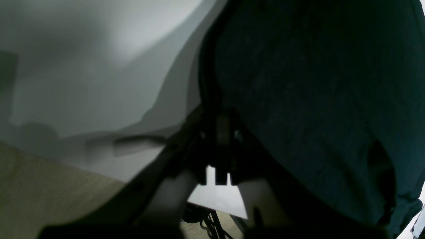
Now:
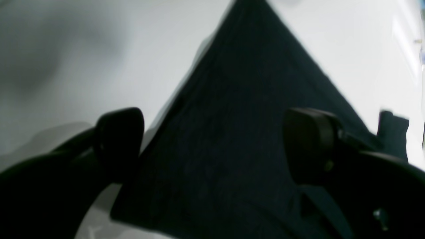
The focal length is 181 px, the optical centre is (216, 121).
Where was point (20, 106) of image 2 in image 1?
out of view
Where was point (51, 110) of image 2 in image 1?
out of view
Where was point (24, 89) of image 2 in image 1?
out of view
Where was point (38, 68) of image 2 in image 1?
out of view
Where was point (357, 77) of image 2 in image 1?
out of view
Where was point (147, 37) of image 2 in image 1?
out of view
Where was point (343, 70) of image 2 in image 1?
out of view
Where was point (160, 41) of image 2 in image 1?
out of view
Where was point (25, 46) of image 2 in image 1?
out of view
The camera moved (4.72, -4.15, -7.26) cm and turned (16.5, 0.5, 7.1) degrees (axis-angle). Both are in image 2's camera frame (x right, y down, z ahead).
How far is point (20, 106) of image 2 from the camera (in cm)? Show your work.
In image 1: out of view, so can't triangulate
Estimated depth ≈ 14.2 cm
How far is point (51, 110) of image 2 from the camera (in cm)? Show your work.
In image 1: out of view, so can't triangulate
Estimated depth ≈ 15.2 cm
